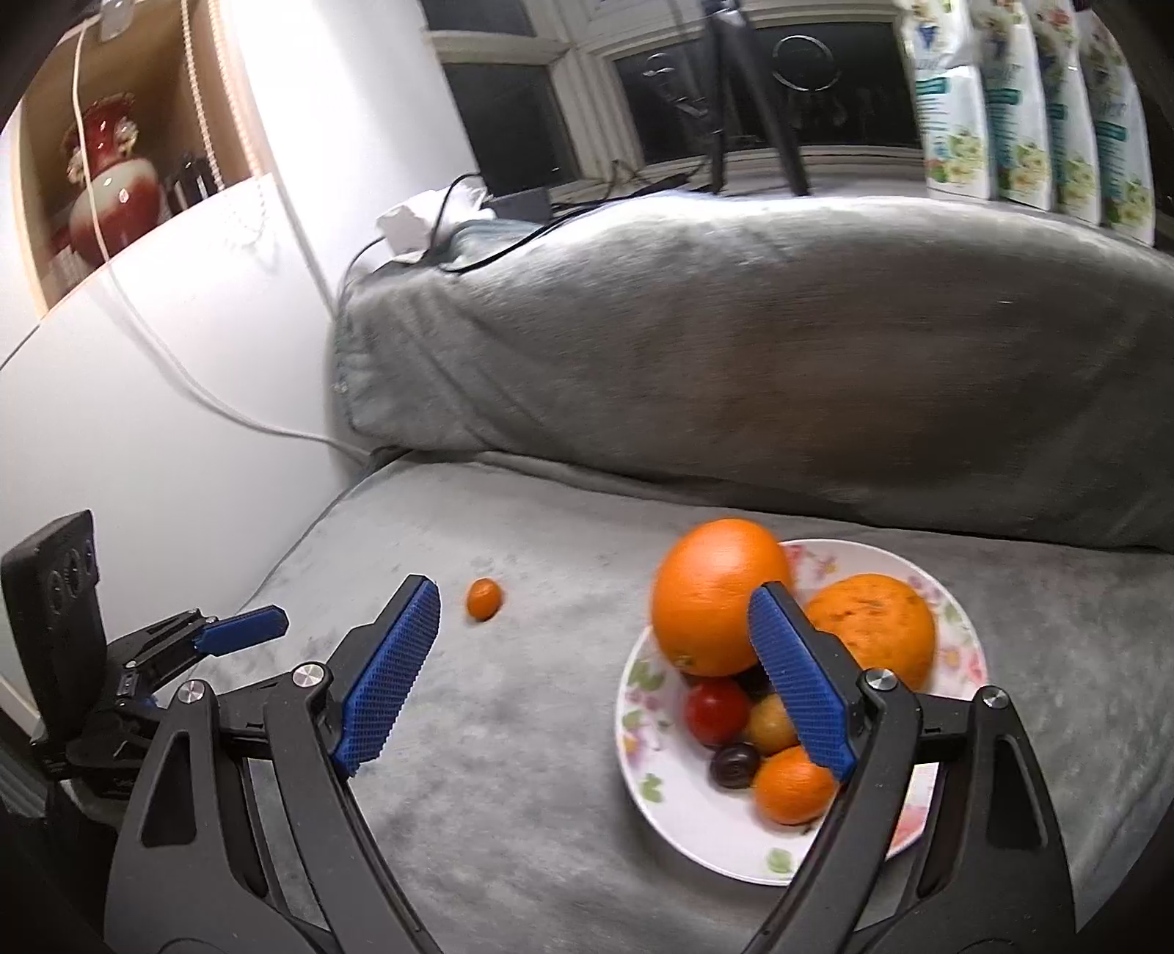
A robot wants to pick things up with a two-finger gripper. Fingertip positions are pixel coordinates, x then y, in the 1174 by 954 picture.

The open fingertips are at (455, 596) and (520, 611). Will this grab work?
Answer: Yes

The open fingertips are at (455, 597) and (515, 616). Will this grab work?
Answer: Yes

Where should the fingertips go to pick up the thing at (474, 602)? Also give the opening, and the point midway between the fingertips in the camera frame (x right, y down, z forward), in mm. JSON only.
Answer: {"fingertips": [[457, 591], [521, 611]], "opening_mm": 59, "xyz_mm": [-71, 95, 298]}

